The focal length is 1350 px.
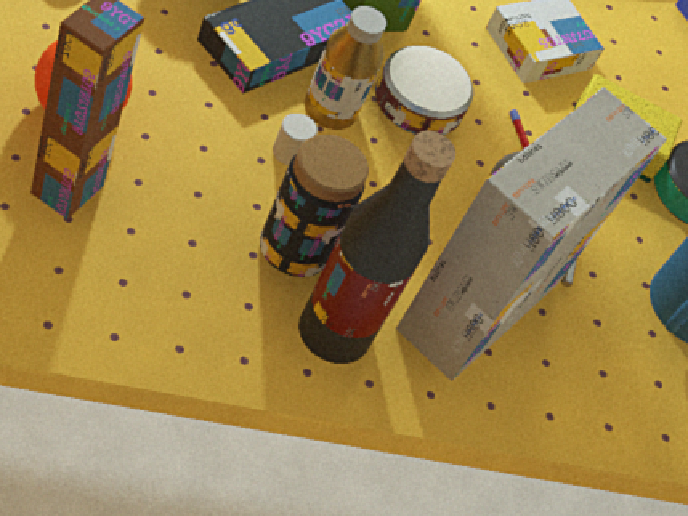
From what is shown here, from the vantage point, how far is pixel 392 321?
1.08m

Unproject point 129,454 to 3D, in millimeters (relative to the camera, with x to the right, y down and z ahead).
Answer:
(-298, 273, 1863)

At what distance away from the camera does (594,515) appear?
2.03 metres

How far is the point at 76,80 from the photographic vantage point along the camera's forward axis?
36.73 inches

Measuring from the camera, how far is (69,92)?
945mm

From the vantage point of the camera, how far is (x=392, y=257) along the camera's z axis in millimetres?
935

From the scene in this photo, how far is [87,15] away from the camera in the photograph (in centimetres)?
91.2

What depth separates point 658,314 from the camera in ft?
3.83

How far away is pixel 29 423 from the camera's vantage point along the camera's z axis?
6.051 feet

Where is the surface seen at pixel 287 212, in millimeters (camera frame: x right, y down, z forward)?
(-43, -35, 1025)

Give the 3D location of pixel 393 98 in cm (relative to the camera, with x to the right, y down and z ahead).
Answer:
(4.4, -14.1, 118.9)

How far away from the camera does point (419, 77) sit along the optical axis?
3.947 feet

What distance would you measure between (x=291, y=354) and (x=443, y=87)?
310mm
